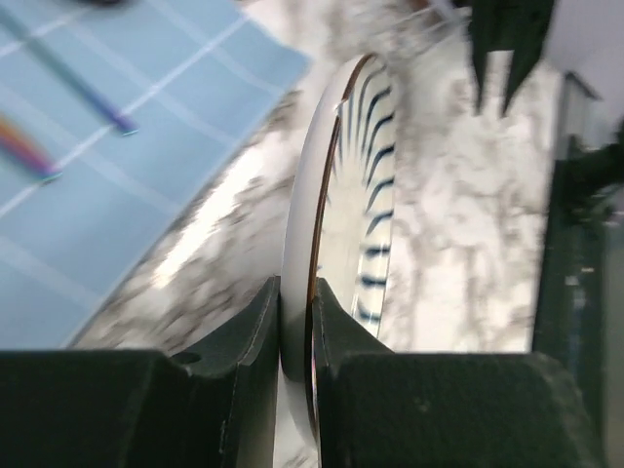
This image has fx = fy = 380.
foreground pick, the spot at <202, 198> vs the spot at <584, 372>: The spot at <202, 198>.
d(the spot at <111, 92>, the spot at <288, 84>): 17 centimetres.
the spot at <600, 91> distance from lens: 80 centimetres.
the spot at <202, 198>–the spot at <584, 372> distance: 51 centimetres.
